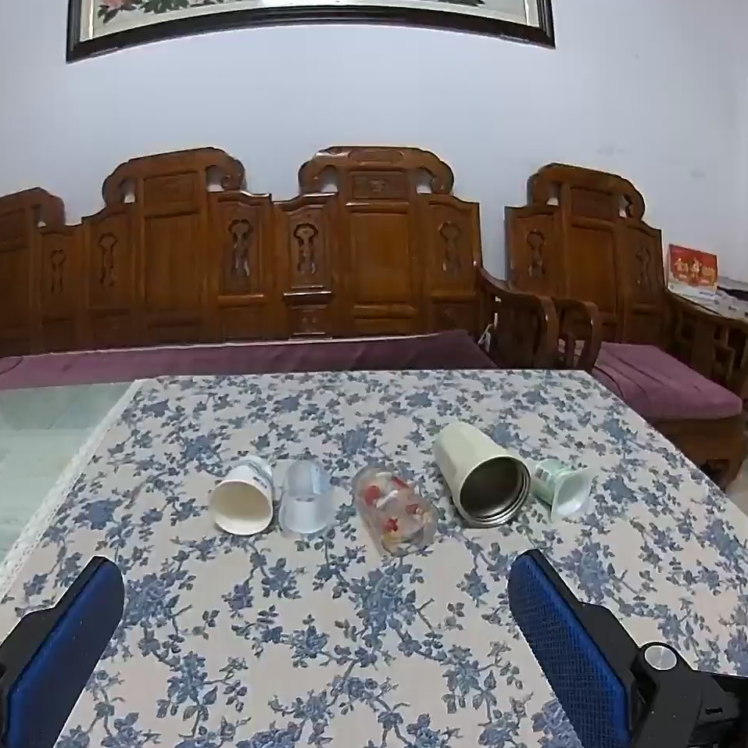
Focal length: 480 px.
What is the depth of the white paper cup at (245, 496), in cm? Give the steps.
True size: about 7.0 cm
Opposite edges: (210, 495), (273, 497)
Size in the image = sqrt((273 - 210)^2 + (497 - 495)^2) = 63 px
Distance from the camera = focal length * true size / size in the image = 480 * 7.0 / 63 = 53.3 cm
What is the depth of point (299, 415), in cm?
79.5
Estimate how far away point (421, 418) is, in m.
0.777
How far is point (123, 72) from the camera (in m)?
1.301
